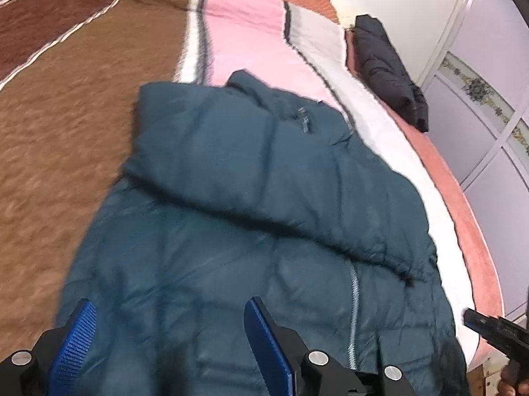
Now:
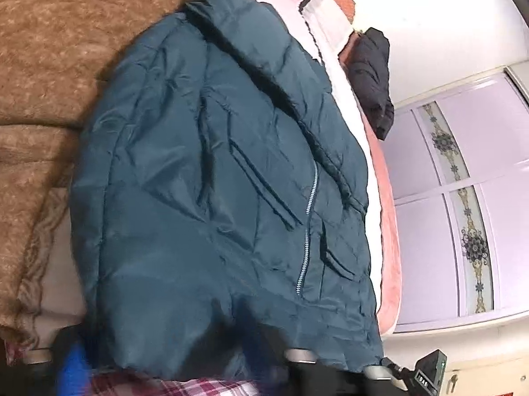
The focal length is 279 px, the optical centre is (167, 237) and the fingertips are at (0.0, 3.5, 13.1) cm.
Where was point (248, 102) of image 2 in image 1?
[229, 269]
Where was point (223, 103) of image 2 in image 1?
[190, 299]
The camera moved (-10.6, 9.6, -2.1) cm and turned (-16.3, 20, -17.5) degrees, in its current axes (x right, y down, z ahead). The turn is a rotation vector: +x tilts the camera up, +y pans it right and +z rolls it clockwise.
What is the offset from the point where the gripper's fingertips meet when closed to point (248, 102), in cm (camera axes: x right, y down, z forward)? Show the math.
Match in image 1: (229, 269)
Lens distortion: too large to triangulate
Depth ~ 24.3 cm
Right of the camera ~ 8.0 cm
Down from the camera ~ -13.3 cm
Offset = (right, down, depth) - fingertips = (8.0, -13.3, 24.3) - (0.0, 3.5, 13.1) = (8.0, -16.8, 11.2) cm
Between the fingers? no
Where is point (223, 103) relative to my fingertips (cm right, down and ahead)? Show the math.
Match in image 1: (190, 299)
Lens distortion: noticeable, but triangulation still works here
Corrected for the turn = (190, 299) rotated by (16.3, -20, 17.5) degrees = (84, 209)
Disparity in x = 84 - 223 = -139 px
Pixels from centre = 84 - 167 = -83 px
Depth = (focal length * move right - pixels from centre * move ahead) / disparity = (279 * (-10.6) - (-83) * (-2.1)) / (-139) = (-2957.4 - 174.3) / (-139) = -3131.7 / (-139) = 22.5 cm
Right of the camera ~ 5.1 cm
Down from the camera ~ -12.0 cm
Offset = (right, down, depth) - fingertips = (5.1, -12.0, 22.5) - (0.0, 3.5, 13.1) = (5.1, -15.5, 9.4) cm
Between the fingers? no
